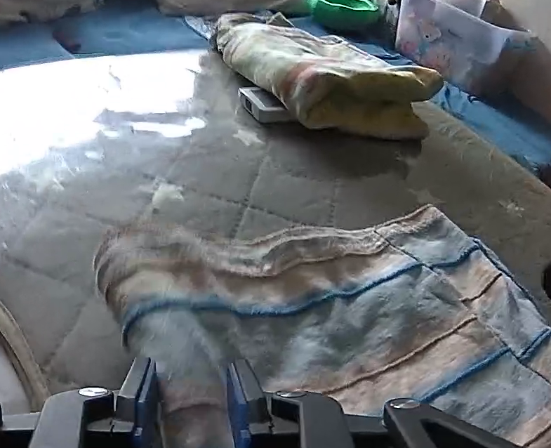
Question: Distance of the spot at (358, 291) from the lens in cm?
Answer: 24.7 cm

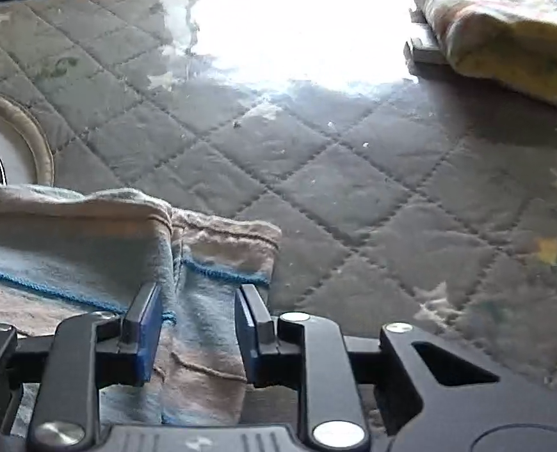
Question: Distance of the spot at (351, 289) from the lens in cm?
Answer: 20.5 cm

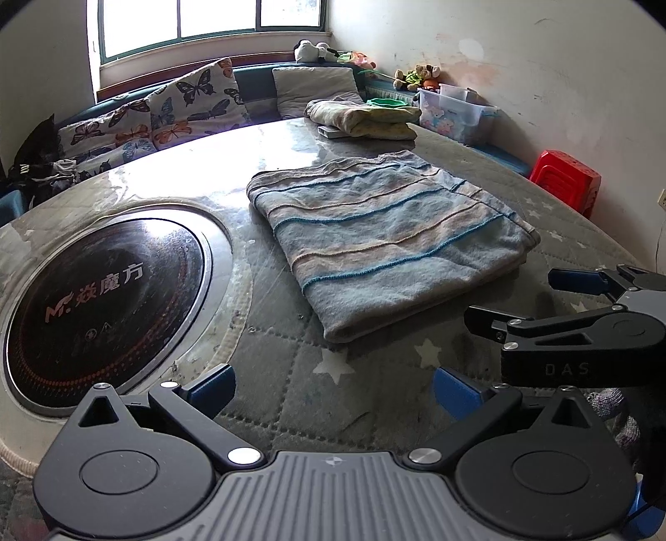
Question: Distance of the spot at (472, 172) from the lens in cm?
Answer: 41.1 cm

